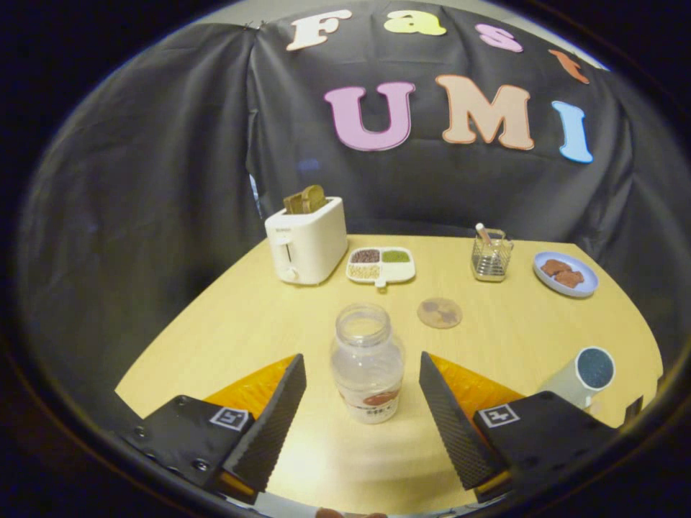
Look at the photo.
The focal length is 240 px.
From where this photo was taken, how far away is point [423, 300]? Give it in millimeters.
Roughly 405 millimeters.
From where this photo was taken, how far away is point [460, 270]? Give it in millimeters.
Roughly 487 millimeters.
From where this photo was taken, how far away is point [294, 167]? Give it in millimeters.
Roughly 780 millimeters.
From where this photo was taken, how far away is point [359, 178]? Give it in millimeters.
Roughly 757 millimeters.
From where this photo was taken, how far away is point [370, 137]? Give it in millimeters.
Roughly 672 millimeters.
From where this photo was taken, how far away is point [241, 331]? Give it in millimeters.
Roughly 369 millimeters.
